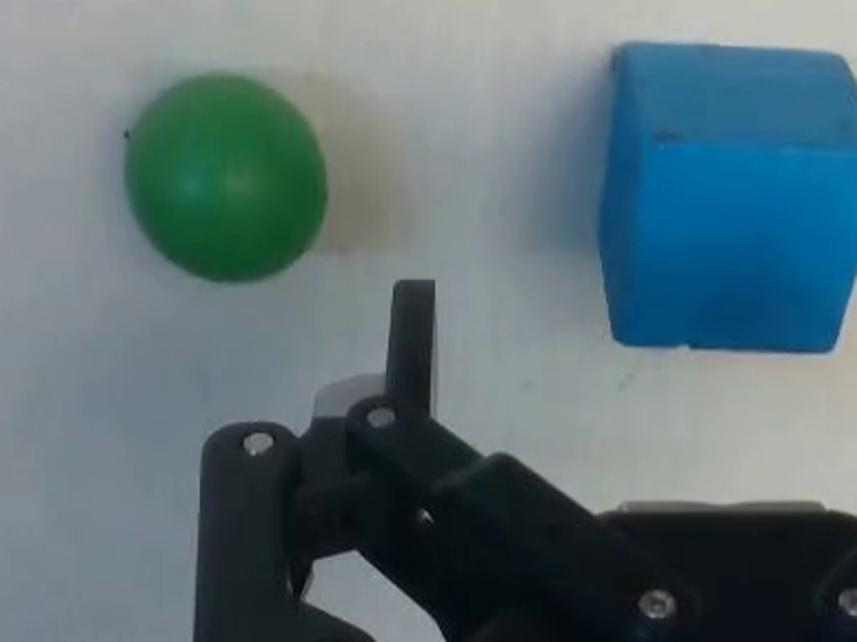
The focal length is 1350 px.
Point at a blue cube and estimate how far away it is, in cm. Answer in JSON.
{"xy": [740, 194], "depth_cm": 27.0}
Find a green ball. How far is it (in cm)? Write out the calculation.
Location: (223, 176)
Edge pixels: (226, 74), (226, 281)
Size in the image = 281 − 74 = 207 px
Actual size ≈ 4.3 cm
Depth = focal length × actual size ÷ size in the image = 1350 × 4.3 ÷ 207 = 28.0 cm
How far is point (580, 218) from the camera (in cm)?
33.3
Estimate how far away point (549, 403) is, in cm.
36.8
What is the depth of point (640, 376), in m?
0.363
